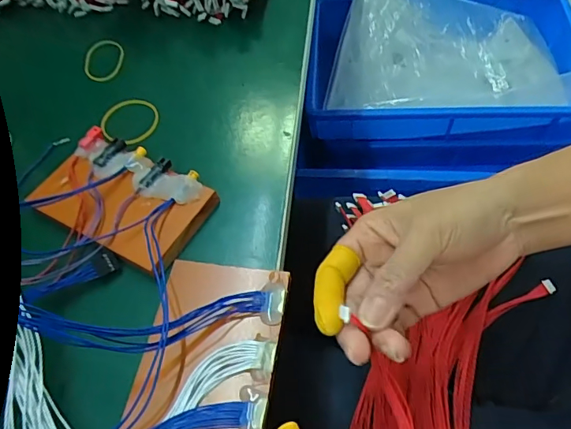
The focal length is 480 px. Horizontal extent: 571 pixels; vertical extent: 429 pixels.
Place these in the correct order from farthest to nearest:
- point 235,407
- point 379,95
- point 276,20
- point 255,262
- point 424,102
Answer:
point 379,95 > point 424,102 > point 276,20 > point 255,262 > point 235,407

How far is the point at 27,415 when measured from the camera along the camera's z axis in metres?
0.245

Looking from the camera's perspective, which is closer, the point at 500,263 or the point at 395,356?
the point at 395,356

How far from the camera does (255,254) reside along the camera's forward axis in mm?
311

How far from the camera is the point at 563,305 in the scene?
39.6cm

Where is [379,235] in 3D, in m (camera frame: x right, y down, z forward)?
(0.060, 0.013, 0.305)

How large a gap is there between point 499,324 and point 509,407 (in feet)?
0.245

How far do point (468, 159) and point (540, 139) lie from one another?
0.344ft

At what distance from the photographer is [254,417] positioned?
240mm

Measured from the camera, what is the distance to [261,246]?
315mm

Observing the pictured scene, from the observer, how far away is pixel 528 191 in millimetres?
306

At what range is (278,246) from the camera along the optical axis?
314 millimetres

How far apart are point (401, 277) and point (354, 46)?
2.034 feet

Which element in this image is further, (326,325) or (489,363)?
(489,363)

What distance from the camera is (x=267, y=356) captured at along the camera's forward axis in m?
0.256

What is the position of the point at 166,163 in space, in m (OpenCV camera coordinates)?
(-0.085, -0.036, 0.340)

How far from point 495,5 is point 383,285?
75.1cm

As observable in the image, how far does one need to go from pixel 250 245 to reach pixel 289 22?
0.269 m

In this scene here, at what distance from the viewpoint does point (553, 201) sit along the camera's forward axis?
1.020 ft

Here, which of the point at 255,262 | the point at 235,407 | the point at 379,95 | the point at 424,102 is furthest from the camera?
the point at 379,95

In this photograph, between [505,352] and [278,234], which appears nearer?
[278,234]

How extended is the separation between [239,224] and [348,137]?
473mm

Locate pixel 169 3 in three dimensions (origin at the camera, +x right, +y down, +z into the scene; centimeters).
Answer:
(-11.1, -20.1, 45.7)
